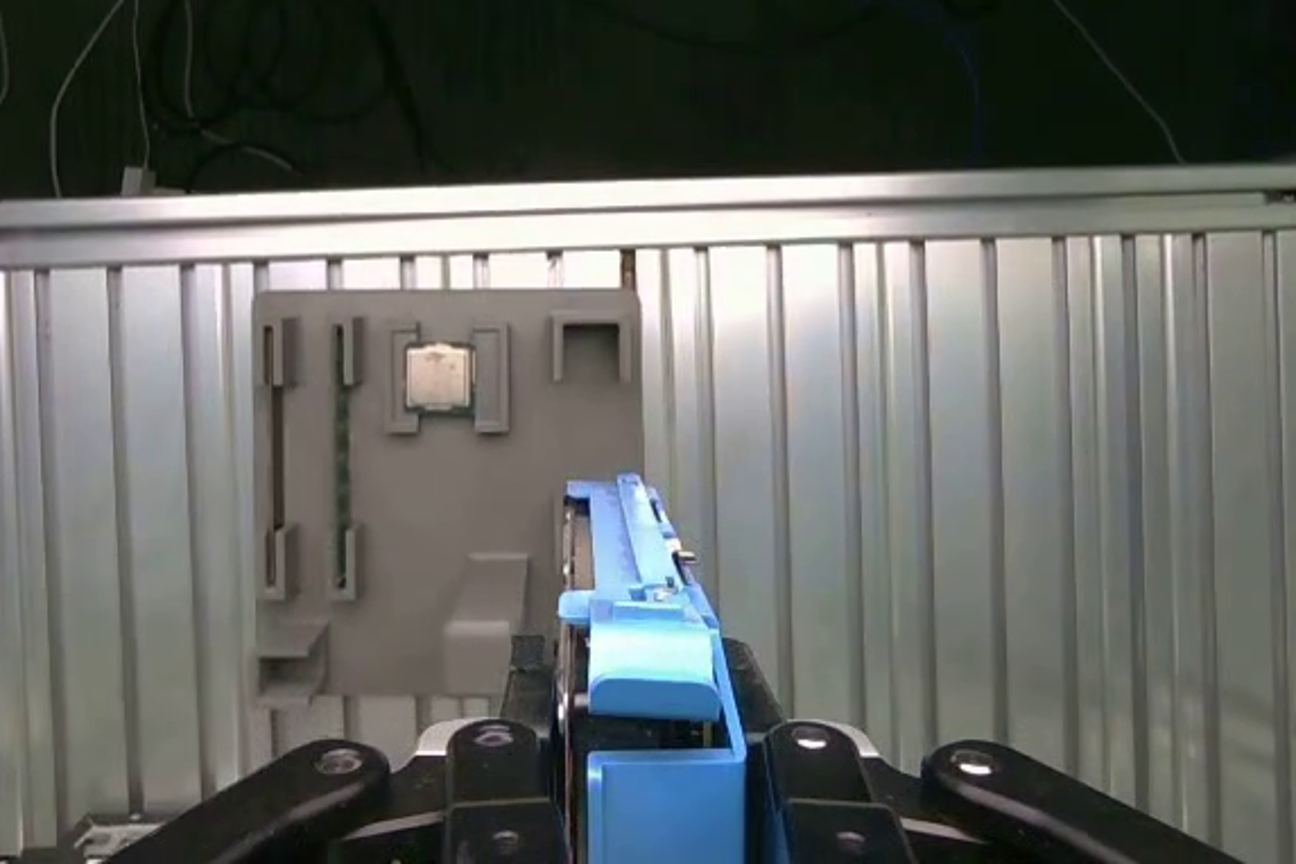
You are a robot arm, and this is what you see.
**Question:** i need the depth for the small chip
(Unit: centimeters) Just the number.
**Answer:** 46.6

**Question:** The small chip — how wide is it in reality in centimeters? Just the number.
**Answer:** 3.4

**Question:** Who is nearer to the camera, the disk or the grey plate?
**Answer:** disk

